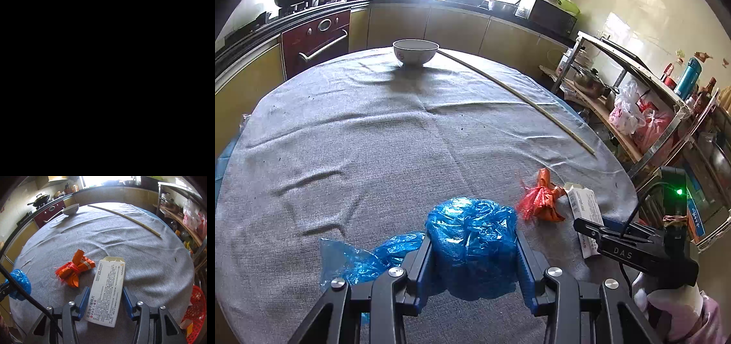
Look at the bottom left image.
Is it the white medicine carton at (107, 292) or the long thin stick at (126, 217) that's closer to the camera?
The white medicine carton.
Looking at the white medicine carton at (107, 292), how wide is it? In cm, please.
Looks like 4 centimeters.
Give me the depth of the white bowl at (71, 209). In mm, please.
It's about 331 millimeters away.
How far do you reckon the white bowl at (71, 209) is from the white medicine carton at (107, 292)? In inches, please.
Around 18 inches.
